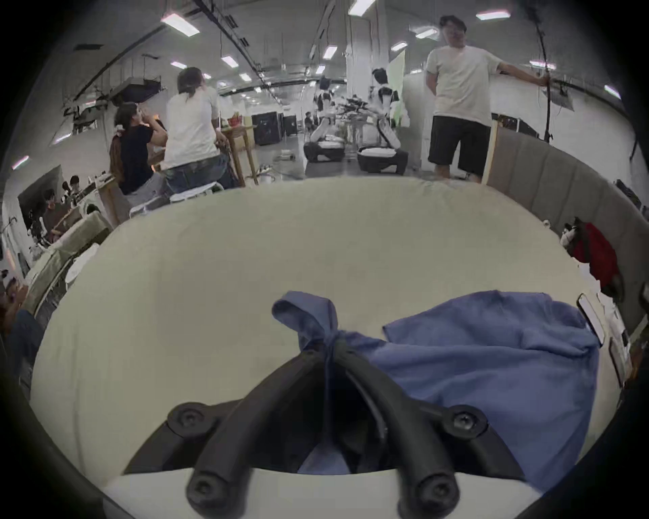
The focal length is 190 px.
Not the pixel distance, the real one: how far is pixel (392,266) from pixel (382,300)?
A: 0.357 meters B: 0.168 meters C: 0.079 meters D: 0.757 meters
C: 0.079 meters
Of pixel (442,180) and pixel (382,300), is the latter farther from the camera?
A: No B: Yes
A: No
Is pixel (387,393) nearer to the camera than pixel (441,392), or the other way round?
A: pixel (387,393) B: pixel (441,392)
A: pixel (387,393)
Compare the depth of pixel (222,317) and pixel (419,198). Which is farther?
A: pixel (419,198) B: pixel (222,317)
A: pixel (419,198)
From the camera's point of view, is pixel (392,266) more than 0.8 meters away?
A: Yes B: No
B: No
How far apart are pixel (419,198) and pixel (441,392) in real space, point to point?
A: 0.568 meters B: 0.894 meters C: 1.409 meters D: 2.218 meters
A: 0.568 meters
